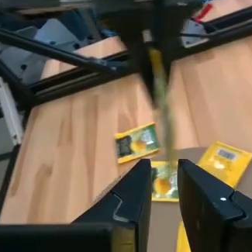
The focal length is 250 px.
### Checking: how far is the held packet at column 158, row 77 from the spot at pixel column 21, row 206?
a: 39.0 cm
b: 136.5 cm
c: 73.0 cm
a

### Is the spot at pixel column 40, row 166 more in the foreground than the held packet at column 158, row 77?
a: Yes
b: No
b

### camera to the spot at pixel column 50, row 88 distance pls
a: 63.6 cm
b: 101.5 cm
a

